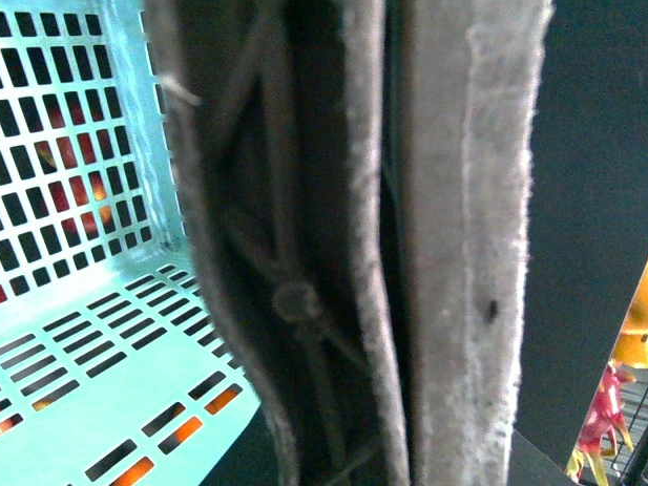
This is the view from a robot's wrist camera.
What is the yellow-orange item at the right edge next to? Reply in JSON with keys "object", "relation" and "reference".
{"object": "yellow-orange item", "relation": "next to", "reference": "pink spiky item with yellowish tips"}
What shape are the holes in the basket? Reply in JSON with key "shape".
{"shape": "rectangular with rounded corners"}
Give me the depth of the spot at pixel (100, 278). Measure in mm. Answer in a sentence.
From the lens, the spot at pixel (100, 278) is about 317mm away.
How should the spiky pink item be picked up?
Grip it gently around its middle rather than by its thin, pointed tips, so they don't bend or break.
